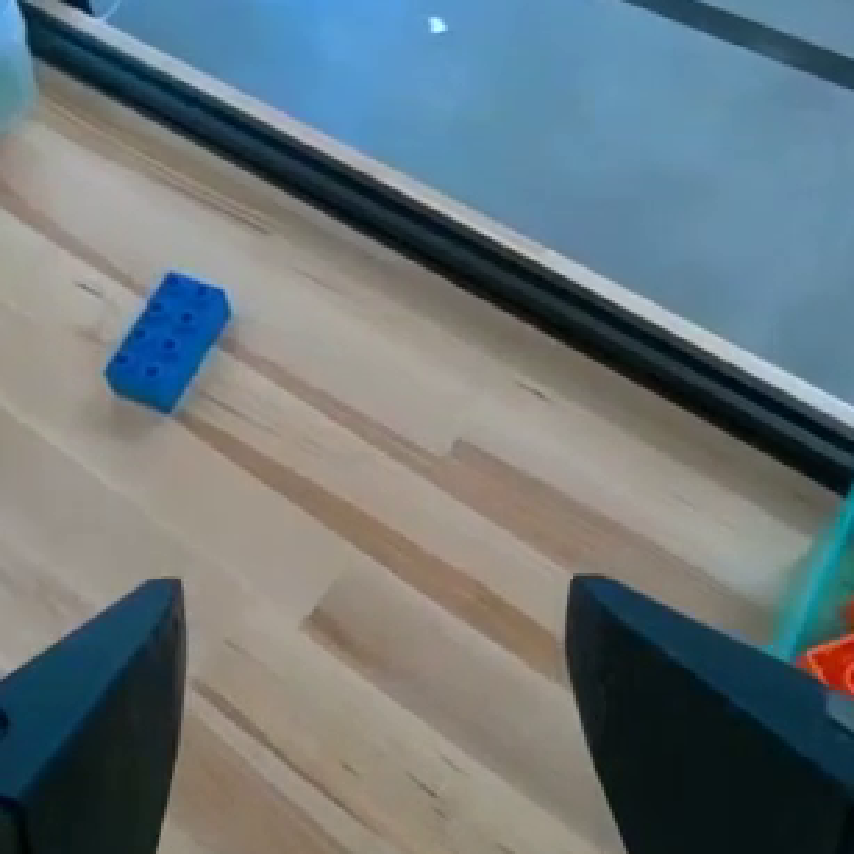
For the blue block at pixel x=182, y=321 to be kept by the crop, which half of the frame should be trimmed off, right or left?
Right.
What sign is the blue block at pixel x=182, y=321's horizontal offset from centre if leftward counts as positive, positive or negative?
Positive.
